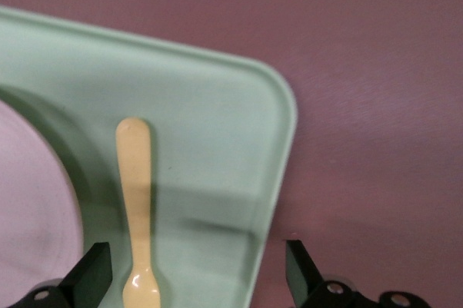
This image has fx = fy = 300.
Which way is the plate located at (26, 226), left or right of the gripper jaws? left
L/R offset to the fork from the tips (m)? 0.040 meters to the left
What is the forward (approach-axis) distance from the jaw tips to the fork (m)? approximately 0.026 meters
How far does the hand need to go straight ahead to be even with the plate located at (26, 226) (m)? approximately 0.033 meters
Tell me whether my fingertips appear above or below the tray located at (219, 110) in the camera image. below
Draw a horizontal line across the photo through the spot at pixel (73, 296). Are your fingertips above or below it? above
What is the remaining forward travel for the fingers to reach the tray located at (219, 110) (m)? approximately 0.025 meters
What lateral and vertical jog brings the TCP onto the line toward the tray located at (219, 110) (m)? 0.011 meters to the right; 0.075 meters up
